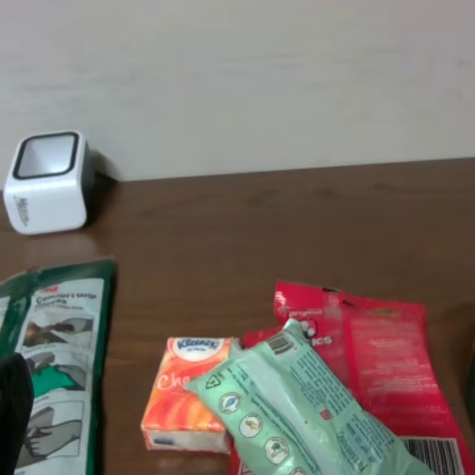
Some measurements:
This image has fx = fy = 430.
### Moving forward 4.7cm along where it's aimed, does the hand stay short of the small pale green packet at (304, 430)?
yes

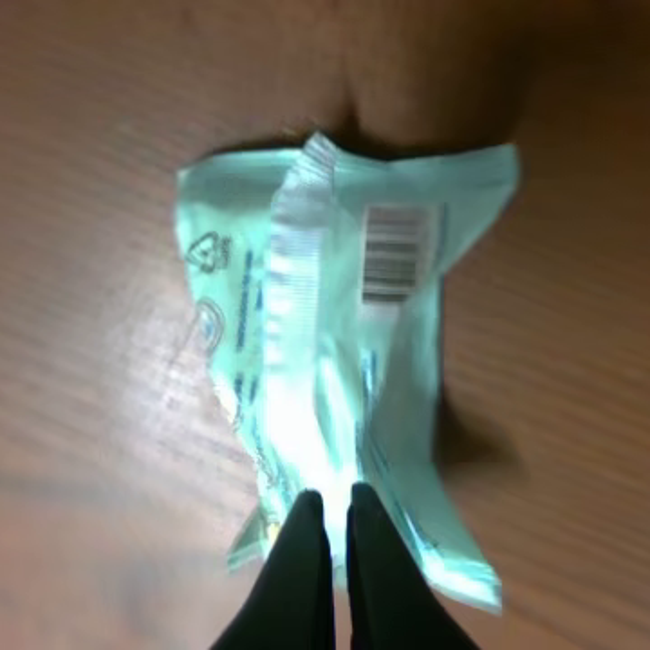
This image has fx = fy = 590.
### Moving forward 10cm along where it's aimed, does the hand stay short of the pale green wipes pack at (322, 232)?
no

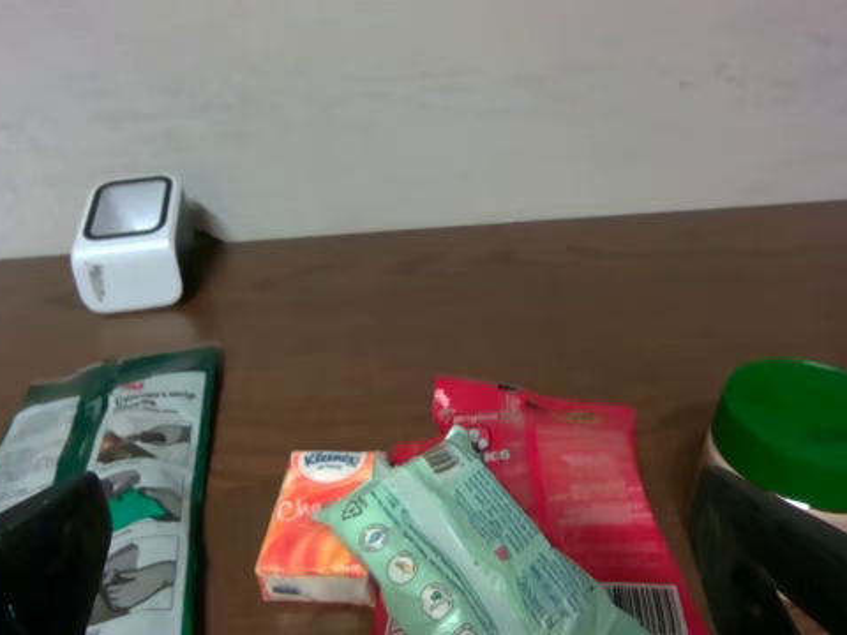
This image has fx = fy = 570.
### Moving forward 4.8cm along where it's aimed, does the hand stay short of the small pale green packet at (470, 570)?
yes

